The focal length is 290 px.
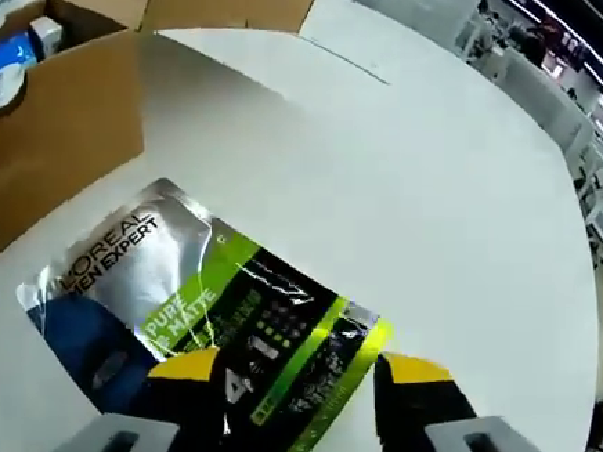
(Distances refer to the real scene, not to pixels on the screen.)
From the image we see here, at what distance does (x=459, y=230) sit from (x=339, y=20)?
502 mm

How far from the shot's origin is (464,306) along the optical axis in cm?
19.6

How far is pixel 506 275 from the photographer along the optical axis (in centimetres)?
19.5

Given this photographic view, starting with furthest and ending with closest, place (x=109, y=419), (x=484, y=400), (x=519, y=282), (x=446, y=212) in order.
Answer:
(x=446, y=212)
(x=519, y=282)
(x=484, y=400)
(x=109, y=419)

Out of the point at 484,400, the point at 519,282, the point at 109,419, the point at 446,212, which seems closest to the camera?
the point at 109,419

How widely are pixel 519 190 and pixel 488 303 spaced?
0.119 meters

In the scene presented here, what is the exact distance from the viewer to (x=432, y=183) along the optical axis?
25.4cm

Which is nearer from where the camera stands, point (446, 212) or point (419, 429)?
point (419, 429)

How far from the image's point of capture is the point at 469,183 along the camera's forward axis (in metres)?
0.243

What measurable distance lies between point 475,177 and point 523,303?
0.127m

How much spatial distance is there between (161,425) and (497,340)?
22.3 centimetres

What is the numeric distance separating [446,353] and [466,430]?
14.9 cm

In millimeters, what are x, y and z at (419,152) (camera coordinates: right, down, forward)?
(121, -74, 274)

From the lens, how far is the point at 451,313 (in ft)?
0.644

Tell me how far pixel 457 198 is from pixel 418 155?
2.42 inches

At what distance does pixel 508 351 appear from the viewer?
165 mm

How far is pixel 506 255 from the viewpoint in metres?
0.202

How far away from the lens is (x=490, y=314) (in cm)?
18.6

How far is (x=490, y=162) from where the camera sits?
24.7cm

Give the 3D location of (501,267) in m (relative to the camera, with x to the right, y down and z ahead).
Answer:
(0.166, 0.034, 0.199)

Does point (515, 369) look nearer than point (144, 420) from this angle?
No

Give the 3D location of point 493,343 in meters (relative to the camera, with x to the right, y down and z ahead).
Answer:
(0.146, 0.089, 0.173)
